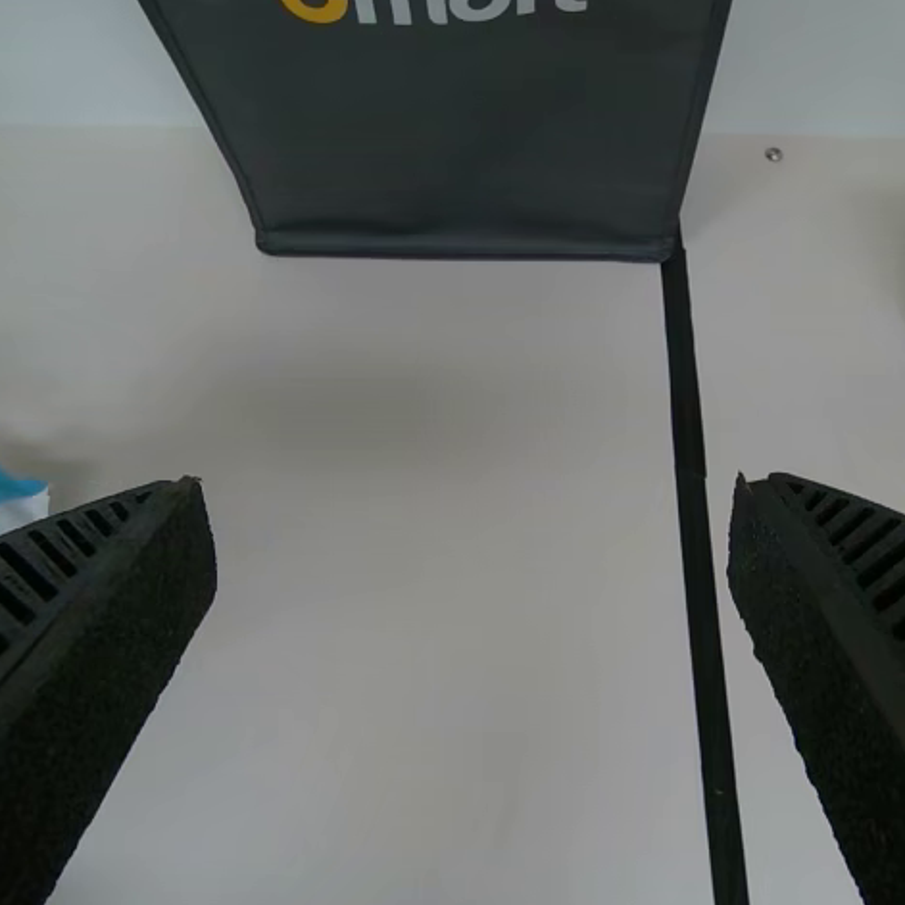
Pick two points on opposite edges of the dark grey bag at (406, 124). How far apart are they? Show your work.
Physical span ≈ 29.2 cm
Edges: (208, 124), (700, 124)
Span in pixels = 700 - 208 = 492 px
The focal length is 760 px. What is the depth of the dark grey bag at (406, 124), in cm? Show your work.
Depth = focal length · physical span / span in pixels = 760 · 29.2 / 492 = 45.1 cm
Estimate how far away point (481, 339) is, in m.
0.510
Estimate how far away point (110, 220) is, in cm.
54.9
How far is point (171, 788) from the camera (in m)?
0.388
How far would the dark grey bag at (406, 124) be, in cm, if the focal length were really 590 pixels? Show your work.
Depth = focal length · physical span / span in pixels = 590 · 29.2 / 492 = 35.0 cm
